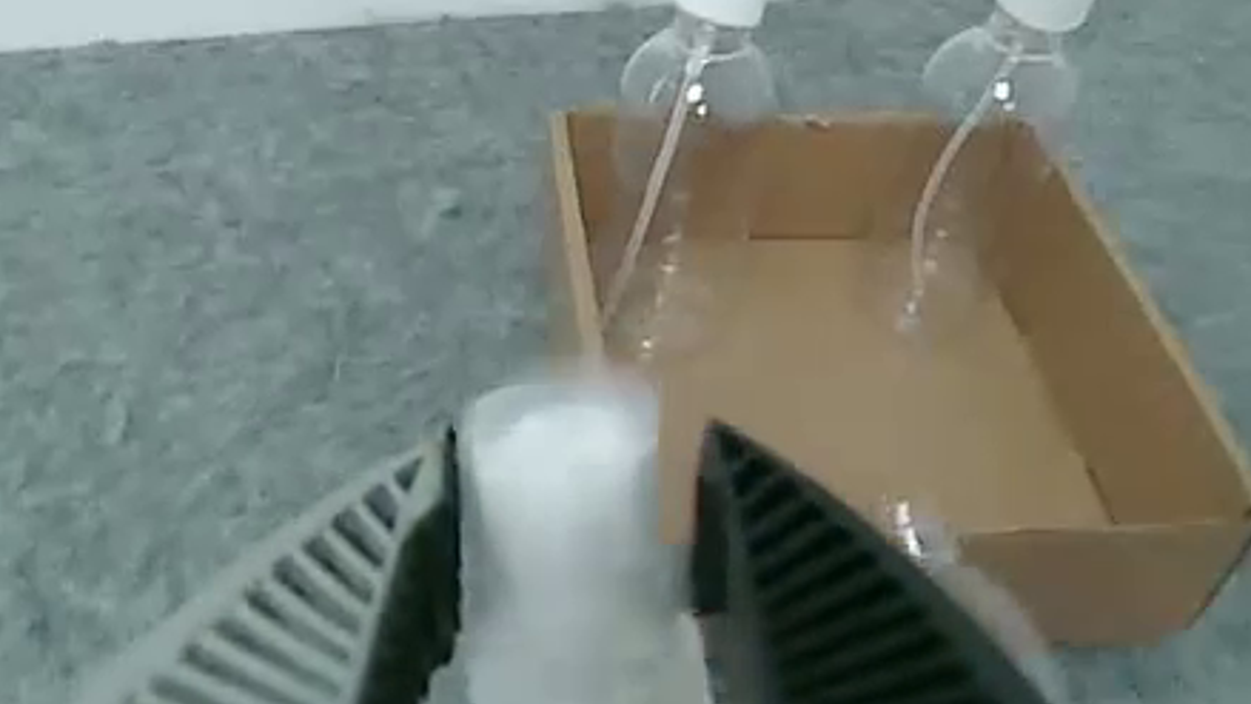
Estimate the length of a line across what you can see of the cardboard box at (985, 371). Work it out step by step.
Physical size ≈ 15.5 cm
Edges: (737, 307), (1231, 436)
Apparent size = √((1231 − 737)² + (436 − 307)²) = 511 px
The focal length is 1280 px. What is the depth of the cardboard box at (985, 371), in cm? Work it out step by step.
Depth = focal length × physical size ÷ apparent size = 1280 × 15.5 ÷ 511 = 38.8 cm
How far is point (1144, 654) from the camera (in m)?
0.349
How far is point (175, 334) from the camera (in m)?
0.414
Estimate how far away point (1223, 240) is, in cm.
47.4
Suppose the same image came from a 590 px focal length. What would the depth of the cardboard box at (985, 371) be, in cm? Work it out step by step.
Depth = focal length × physical size ÷ apparent size = 590 × 15.5 ÷ 511 = 17.9 cm
